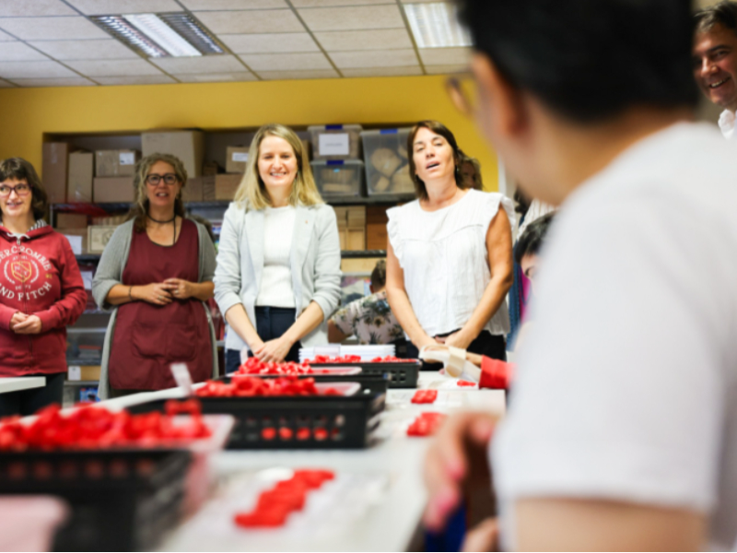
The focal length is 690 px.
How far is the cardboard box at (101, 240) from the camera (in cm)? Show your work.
Edge pixels: (87, 227), (116, 227)
Physical span ~ 23.4 cm
Span in pixels = 116 - 87 = 29 px
Depth = focal length * physical span / span in pixels = 690 * 23.4 / 29 = 556.8 cm
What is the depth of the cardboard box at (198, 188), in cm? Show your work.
Edge pixels: (182, 189), (214, 189)
Physical span ~ 25.7 cm
Span in pixels = 214 - 182 = 32 px
Depth = focal length * physical span / span in pixels = 690 * 25.7 / 32 = 554.2 cm
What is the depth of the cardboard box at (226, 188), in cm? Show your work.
Edge pixels: (214, 176), (242, 176)
Physical span ~ 22.0 cm
Span in pixels = 242 - 214 = 28 px
Depth = focal length * physical span / span in pixels = 690 * 22.0 / 28 = 542.1 cm
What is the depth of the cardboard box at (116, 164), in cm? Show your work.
Edge pixels: (95, 163), (135, 162)
Physical span ~ 33.0 cm
Span in pixels = sqrt((135 - 95)**2 + (163 - 162)**2) = 40 px
Depth = focal length * physical span / span in pixels = 690 * 33.0 / 40 = 569.2 cm
